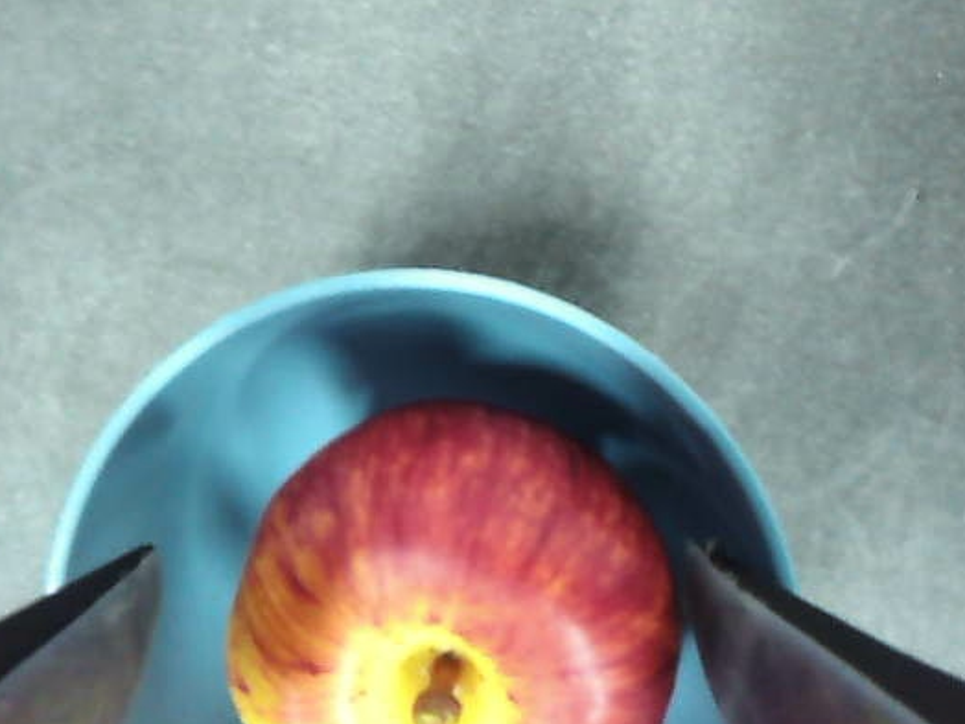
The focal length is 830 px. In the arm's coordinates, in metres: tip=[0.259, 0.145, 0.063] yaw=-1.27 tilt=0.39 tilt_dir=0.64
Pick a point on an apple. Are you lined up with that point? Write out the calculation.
Apple: at (453, 619)
Where the gripper would land: (432, 566)
Offset right in the picture ~ 0.006 m
Offset up in the picture ~ -0.005 m
Picture right, in the arm's axes = (cos(yaw), sin(yaw)) = (cos(-1.27), sin(-1.27)) = (0.296, -0.955)
Picture up, in the arm's axes = (-sin(yaw), cos(yaw)) = (0.955, 0.296)
Move = offset right * picture right + offset up * picture up = 0.006 * (0.296, -0.955) + (-0.005) * (0.955, 0.296) = (-0.003, -0.007) m
Target = tip + move = (0.259, 0.145) + (-0.003, -0.007) = (0.256, 0.138) m
Length of the move = sqrt((-0.003)**2 + (-0.007)**2) = 0.008 m
Lined up (within 0.02 m)? 0.008 < 0.02, so yes
